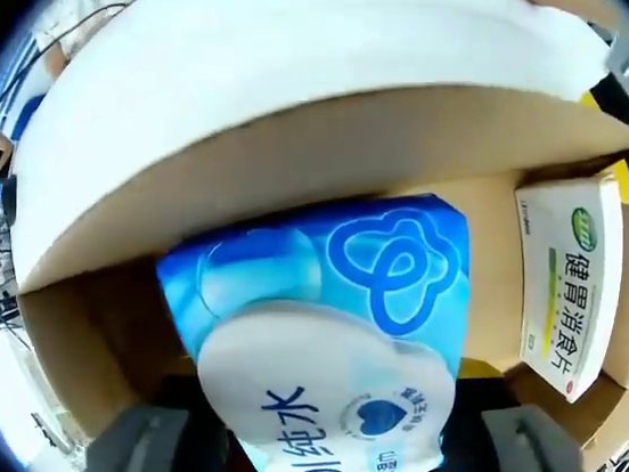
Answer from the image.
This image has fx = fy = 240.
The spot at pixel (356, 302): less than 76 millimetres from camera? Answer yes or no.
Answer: Yes
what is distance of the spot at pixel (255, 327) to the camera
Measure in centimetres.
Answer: The spot at pixel (255, 327) sits about 5.4 centimetres away.
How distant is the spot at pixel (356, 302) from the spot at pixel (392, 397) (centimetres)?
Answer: The distance is about 2.9 centimetres.
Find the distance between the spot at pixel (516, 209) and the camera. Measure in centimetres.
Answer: Depth: 10.6 centimetres.
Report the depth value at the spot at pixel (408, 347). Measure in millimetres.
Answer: 55 millimetres from the camera.
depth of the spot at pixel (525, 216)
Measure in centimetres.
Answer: That's 10.1 centimetres.
